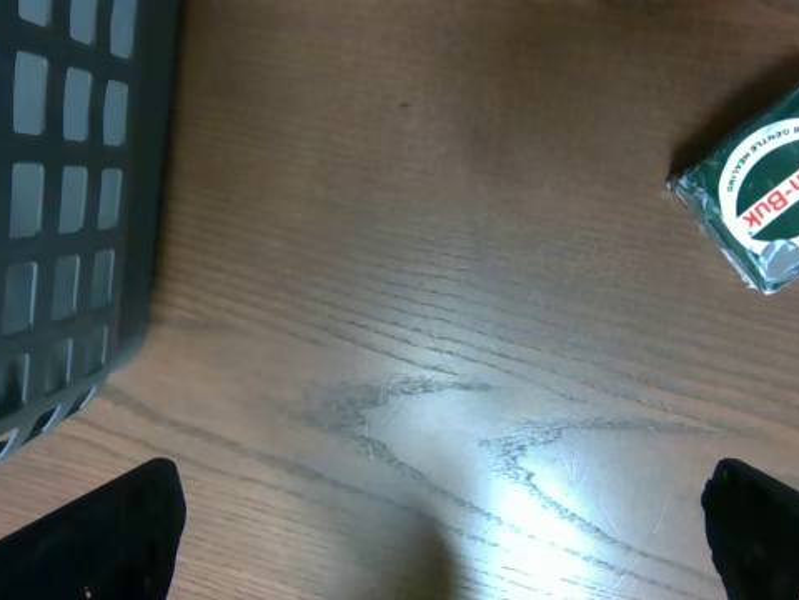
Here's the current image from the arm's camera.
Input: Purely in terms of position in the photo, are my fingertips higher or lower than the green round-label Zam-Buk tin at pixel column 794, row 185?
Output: In the photo, the fingertips appear lower than the green round-label Zam-Buk tin at pixel column 794, row 185.
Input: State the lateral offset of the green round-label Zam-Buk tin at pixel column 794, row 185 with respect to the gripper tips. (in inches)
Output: It comes to 5.7 in right.
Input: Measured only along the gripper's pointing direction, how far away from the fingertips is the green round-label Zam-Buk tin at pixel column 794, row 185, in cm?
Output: Estimated 14.3 cm.
